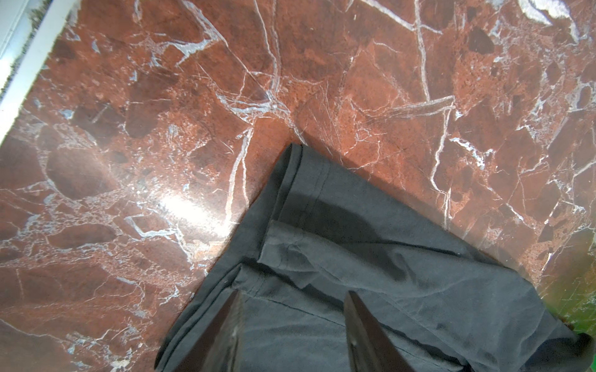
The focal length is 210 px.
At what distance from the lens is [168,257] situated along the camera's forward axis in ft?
0.54

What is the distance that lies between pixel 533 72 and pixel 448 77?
0.09m

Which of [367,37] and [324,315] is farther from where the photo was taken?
[324,315]

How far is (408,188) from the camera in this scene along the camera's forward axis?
19.3 cm

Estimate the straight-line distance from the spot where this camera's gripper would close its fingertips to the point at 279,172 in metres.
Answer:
0.09

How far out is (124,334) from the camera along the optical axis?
17.9 cm

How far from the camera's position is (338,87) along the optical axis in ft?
0.50

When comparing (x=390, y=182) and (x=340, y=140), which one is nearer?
(x=340, y=140)

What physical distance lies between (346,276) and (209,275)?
0.11 meters

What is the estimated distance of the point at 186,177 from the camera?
149 mm

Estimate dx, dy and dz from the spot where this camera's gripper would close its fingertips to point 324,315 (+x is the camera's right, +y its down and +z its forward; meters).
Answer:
(0.028, 0.068, 0.110)

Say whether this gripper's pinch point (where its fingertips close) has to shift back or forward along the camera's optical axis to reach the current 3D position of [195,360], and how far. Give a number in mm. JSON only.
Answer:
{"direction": "back", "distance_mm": 34}

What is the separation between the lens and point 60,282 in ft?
0.51

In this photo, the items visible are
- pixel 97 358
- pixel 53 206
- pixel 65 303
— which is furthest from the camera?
pixel 97 358

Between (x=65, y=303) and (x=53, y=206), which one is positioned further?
(x=65, y=303)

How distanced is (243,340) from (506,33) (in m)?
0.34

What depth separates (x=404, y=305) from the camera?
0.757 ft

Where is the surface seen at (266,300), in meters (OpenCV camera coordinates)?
(-0.027, 0.095, 0.184)

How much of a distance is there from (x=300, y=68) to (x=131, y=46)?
0.10 meters

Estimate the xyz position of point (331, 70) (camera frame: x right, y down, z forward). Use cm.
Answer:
(2.5, -7.6, 14.7)

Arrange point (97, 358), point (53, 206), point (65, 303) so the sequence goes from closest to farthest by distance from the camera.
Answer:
1. point (53, 206)
2. point (65, 303)
3. point (97, 358)

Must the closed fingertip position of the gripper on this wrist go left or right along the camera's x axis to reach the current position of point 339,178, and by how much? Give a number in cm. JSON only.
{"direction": "right", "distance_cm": 3.5}

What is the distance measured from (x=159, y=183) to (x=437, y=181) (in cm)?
23.5

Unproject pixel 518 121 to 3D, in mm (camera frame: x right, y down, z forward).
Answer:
(208, -56, 196)

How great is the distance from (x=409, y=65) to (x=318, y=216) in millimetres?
129

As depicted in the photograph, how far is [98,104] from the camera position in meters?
0.12

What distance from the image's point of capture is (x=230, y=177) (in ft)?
0.51
